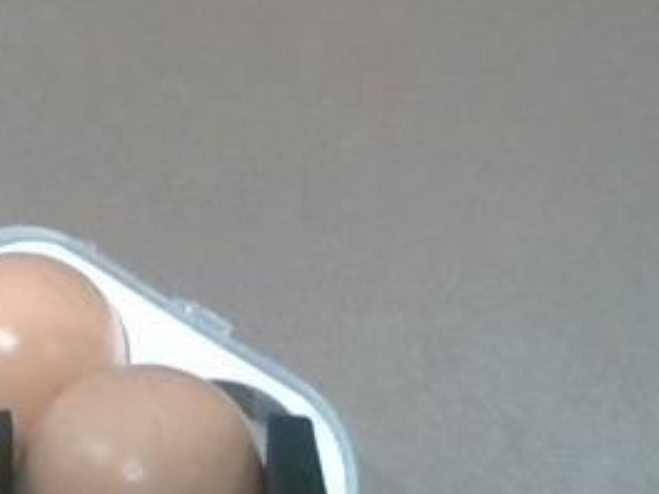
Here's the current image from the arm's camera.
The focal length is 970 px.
Quick one: the egg seen at x=143, y=492 nearer the lens than the spot at pixel x=495, y=190? Write 1 for yes and 0 for no.
1
Which one is farther, camera-wise: the spot at pixel x=278, y=425 or the spot at pixel x=505, y=61?
The spot at pixel x=505, y=61
Looking from the camera, how much further away is the spot at pixel x=270, y=275 than the spot at pixel x=86, y=460?
Around 3.5 in
